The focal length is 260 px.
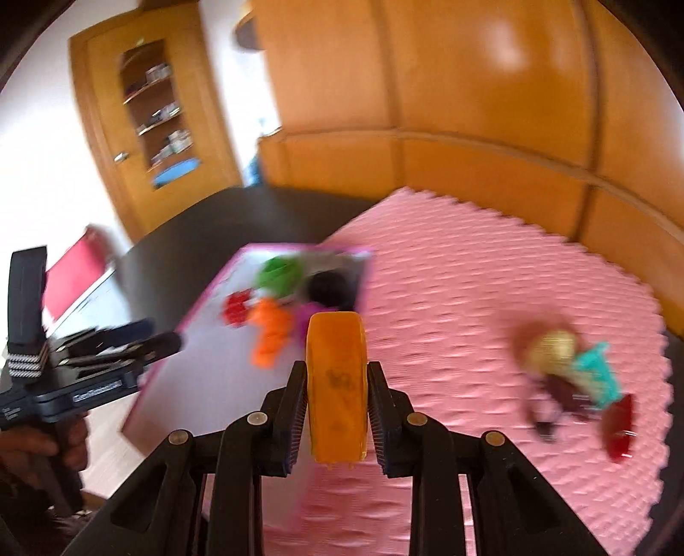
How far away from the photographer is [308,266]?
1.105 ft

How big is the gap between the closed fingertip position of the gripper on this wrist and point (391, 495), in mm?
116

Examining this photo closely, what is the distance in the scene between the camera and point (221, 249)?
517 millimetres

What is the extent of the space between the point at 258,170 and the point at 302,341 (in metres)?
0.871

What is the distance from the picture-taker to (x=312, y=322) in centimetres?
12.0

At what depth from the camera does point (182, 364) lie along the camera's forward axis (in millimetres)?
258

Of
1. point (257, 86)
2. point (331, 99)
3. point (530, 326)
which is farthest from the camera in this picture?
point (257, 86)

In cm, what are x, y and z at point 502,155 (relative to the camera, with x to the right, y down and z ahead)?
(28.6, -24.6, 33.7)

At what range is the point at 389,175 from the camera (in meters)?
0.529

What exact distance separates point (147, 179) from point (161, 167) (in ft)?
3.243

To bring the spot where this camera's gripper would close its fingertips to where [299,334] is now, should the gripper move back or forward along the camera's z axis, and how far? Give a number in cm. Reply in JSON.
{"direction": "forward", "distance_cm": 12.4}

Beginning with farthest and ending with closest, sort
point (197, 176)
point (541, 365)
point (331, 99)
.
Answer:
point (197, 176)
point (331, 99)
point (541, 365)

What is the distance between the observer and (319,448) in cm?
9.8

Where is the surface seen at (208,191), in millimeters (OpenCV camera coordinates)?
(-985, -820, 1734)

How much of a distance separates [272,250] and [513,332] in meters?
0.317

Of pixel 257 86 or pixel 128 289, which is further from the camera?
pixel 257 86

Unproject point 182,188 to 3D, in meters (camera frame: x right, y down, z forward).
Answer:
(-1.126, -0.801, 1.563)

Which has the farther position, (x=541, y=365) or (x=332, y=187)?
(x=332, y=187)

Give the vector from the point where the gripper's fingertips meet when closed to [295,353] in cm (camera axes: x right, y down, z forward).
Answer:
(-4.2, 1.7, 12.4)

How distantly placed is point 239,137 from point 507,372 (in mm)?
2099

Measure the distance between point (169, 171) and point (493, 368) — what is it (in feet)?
8.861

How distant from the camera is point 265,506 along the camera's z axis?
150 millimetres

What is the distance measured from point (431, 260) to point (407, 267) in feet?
0.118

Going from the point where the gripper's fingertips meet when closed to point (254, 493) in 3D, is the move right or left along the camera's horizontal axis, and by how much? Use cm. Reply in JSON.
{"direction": "left", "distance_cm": 2.1}

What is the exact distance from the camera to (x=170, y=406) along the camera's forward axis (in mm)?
219

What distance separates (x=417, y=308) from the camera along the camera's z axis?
10.98 inches

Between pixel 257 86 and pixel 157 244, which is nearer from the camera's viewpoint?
pixel 157 244
